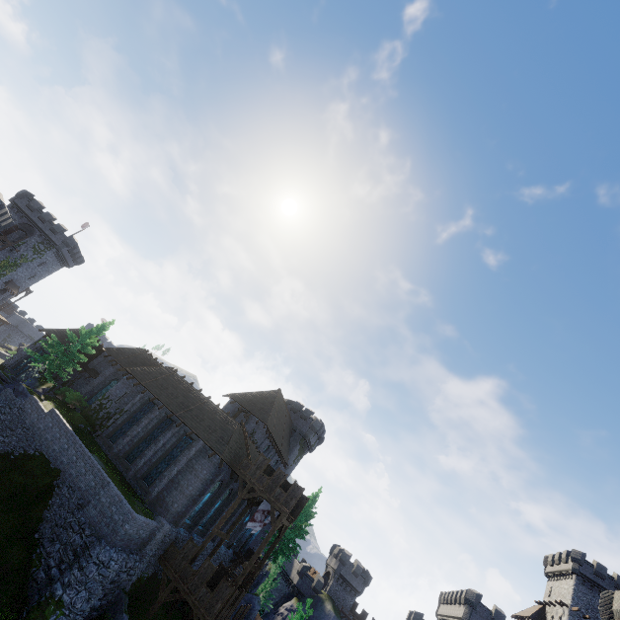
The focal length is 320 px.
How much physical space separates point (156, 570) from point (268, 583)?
1471 inches

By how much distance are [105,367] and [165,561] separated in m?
24.0

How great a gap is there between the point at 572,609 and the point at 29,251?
102m

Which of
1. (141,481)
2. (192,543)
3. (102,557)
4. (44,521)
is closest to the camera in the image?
(102,557)

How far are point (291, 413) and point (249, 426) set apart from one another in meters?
17.0

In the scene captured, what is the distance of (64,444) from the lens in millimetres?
24738

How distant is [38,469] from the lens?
2339cm

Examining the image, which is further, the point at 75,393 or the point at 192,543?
the point at 75,393

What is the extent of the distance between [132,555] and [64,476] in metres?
7.59

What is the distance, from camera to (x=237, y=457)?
99.0ft

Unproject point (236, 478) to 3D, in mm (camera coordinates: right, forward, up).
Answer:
(-7068, 30527, -16383)

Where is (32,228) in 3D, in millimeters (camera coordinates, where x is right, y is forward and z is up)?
(-48441, 55709, 14093)

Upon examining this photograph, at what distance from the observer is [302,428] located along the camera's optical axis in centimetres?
5187

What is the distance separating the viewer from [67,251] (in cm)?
5896

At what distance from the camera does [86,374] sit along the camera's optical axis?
38.8 metres

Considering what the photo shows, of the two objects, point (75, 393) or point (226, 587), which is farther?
point (75, 393)

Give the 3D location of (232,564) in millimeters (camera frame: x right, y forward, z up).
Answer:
(-8779, 35884, -29105)

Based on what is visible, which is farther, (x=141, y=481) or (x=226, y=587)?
(x=141, y=481)

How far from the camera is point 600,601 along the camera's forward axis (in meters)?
20.9

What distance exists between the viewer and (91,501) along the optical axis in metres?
21.7

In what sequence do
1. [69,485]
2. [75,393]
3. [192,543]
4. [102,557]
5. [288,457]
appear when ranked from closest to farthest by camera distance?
[102,557], [69,485], [192,543], [75,393], [288,457]

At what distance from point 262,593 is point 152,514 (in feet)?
135

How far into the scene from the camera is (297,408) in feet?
177
